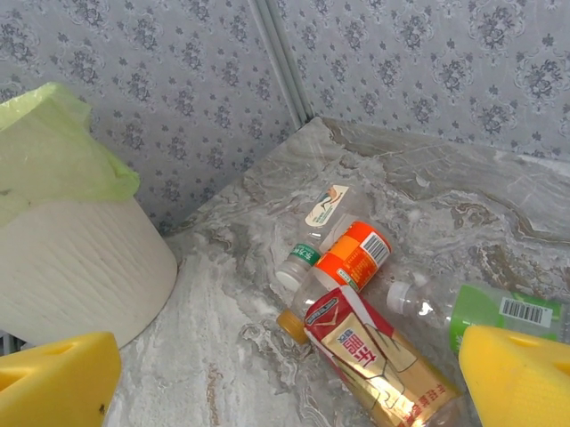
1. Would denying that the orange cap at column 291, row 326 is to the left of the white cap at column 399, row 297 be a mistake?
yes
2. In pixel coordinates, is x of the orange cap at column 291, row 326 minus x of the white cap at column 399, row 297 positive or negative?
negative
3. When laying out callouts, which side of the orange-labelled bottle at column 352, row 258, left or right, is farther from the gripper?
right
